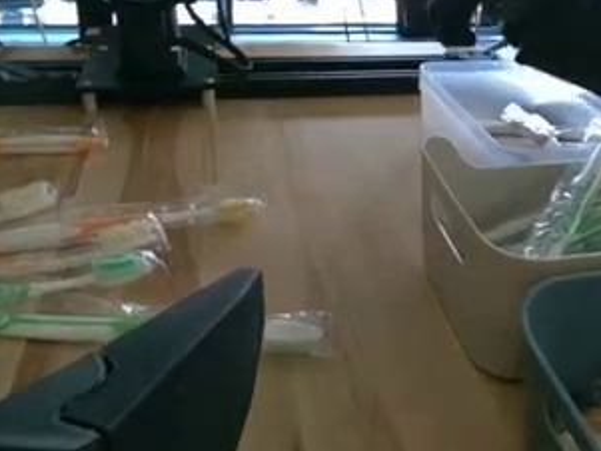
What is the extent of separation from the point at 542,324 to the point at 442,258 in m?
0.099

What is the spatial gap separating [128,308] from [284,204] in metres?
0.143

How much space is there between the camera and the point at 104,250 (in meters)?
0.420

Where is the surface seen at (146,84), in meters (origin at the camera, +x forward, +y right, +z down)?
(0.626, -0.142, -0.133)

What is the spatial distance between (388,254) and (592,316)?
166 mm

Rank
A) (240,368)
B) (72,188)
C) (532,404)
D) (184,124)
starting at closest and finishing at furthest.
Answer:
(240,368) < (532,404) < (72,188) < (184,124)

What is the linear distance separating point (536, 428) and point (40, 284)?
28.2cm

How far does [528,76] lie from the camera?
562 millimetres

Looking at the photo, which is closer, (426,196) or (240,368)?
(240,368)

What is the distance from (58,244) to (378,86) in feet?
1.211

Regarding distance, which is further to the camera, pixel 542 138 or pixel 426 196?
pixel 542 138

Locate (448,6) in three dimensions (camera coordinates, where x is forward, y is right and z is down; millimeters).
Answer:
(258, 61, -91)

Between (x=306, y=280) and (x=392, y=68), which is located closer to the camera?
(x=306, y=280)

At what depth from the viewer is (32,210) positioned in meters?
0.461

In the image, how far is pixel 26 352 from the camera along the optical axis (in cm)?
35.1

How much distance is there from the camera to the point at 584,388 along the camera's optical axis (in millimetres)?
289

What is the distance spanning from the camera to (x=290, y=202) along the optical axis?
1.575ft

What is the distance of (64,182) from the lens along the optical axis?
1.659ft

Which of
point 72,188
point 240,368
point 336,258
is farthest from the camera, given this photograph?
point 72,188

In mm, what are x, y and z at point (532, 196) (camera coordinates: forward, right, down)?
(402, 150, -18)

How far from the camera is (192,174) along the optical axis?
0.516m

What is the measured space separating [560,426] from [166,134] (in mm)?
437

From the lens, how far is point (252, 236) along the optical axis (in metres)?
0.442
